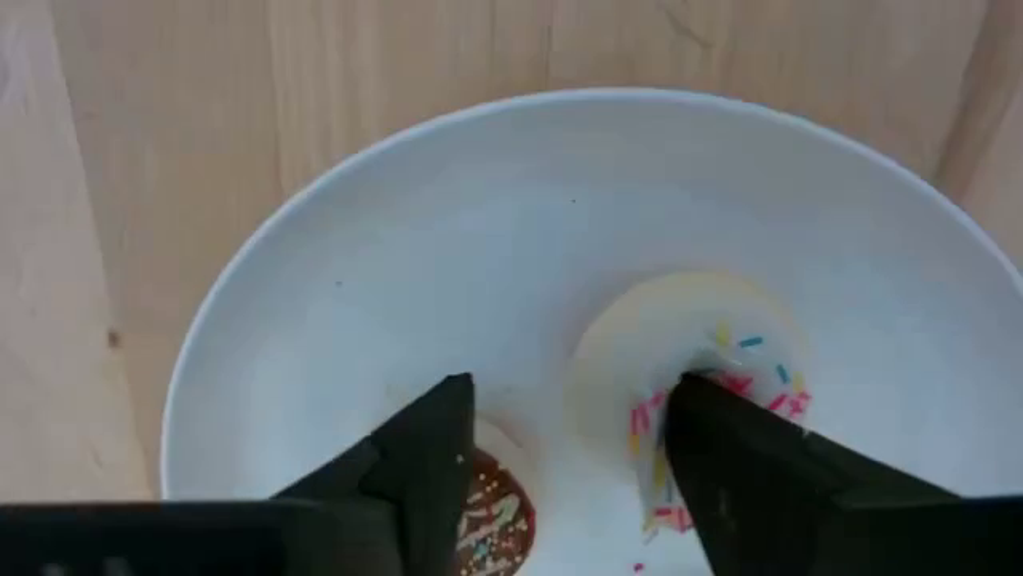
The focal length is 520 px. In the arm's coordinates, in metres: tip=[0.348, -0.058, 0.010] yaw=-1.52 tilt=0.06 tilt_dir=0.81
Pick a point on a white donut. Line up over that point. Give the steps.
White donut: pixel (688, 343)
Where the gripper would land: (560, 350)
Offset right in the picture: about 0.026 m
Offset up in the picture: about 0.009 m
Picture right, in the arm's axes = (cos(yaw), sin(yaw)) = (cos(-1.52), sin(-1.52)) = (0.051, -0.999)
Picture up, in the arm's axes = (-sin(yaw), cos(yaw)) = (0.999, 0.051)
Move = offset right * picture right + offset up * picture up = 0.026 * (0.051, -0.999) + 0.009 * (0.999, 0.051) = (0.010, -0.026) m
Target = tip + move = (0.348, -0.058) + (0.010, -0.026) = (0.358, -0.084) m
Distance to move = sqrt(0.010^2 + (-0.026)^2) = 0.028 m
Lined up before moving (within 0.02 m)? 0.028 >= 0.02, so no
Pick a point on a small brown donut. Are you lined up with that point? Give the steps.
Small brown donut: pixel (493, 520)
Where the gripper would land: (560, 350)
Offset right in the picture: about -0.016 m
Offset up in the picture: about -0.031 m
Picture right, in the arm's axes = (cos(yaw), sin(yaw)) = (cos(-1.52), sin(-1.52)) = (0.051, -0.999)
Picture up, in the arm's axes = (-sin(yaw), cos(yaw)) = (0.999, 0.051)
Move = offset right * picture right + offset up * picture up = -0.016 * (0.051, -0.999) + (-0.031) * (0.999, 0.051) = (-0.032, 0.014) m
Target = tip + move = (0.348, -0.058) + (-0.032, 0.014) = (0.316, -0.044) m
Distance to move = sqrt((-0.032)^2 + 0.014^2) = 0.035 m
Lined up (within 0.02 m)? 0.035 >= 0.02, so no
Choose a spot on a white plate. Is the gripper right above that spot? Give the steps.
White plate: pixel (322, 304)
Where the gripper would land: (560, 350)
Offset right in the picture: about -0.055 m
Offset up in the picture: about 0.013 m
Picture right, in the arm's axes = (cos(yaw), sin(yaw)) = (cos(-1.52), sin(-1.52)) = (0.051, -0.999)
Picture up, in the arm's axes = (-sin(yaw), cos(yaw)) = (0.999, 0.051)
Move = offset right * picture right + offset up * picture up = -0.055 * (0.051, -0.999) + 0.013 * (0.999, 0.051) = (0.010, 0.056) m
Target = tip + move = (0.348, -0.058) + (0.010, 0.056) = (0.358, -0.002) m
Distance to move = sqrt(0.010^2 + 0.056^2) = 0.057 m
Lined up (within 0.02 m)? 0.057 >= 0.02, so no
